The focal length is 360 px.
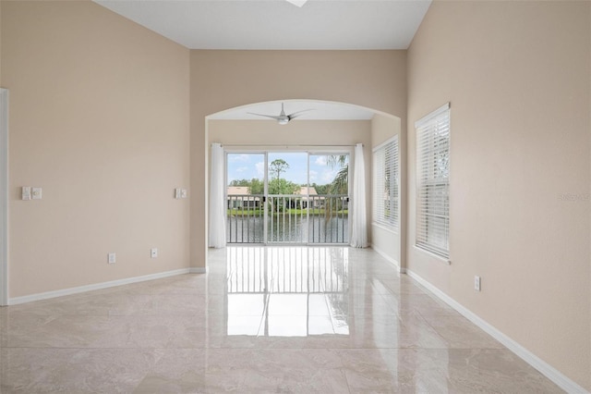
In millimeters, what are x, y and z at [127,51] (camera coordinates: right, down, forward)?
(-2053, -1782, 4449)

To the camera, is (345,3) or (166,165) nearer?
(345,3)

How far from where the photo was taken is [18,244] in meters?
3.60

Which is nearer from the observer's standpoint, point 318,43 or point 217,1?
point 217,1

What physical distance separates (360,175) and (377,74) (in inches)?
106

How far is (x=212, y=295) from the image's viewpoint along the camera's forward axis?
398 centimetres

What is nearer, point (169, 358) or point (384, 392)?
point (384, 392)

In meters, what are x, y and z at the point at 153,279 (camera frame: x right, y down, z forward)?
(-1.83, 1.06, 4.68)

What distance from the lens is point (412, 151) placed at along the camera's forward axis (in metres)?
4.95

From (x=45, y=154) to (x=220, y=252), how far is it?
11.8 ft

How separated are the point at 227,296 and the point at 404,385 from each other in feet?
7.49

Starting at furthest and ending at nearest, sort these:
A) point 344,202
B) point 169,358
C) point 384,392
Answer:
point 344,202
point 169,358
point 384,392

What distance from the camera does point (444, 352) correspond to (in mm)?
2533

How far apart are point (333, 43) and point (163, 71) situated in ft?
7.62

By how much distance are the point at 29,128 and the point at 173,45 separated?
6.97 ft

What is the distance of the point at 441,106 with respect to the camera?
12.8 feet

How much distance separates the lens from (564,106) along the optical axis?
82.7 inches

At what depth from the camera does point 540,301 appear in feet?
7.55

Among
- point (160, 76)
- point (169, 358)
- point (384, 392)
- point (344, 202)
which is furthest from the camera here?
point (344, 202)

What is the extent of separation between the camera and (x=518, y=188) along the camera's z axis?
255 centimetres

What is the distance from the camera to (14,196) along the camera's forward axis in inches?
140

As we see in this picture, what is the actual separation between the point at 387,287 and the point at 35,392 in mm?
3444

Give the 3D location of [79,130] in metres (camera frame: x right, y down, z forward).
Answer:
(-2.38, -0.73, 4.00)
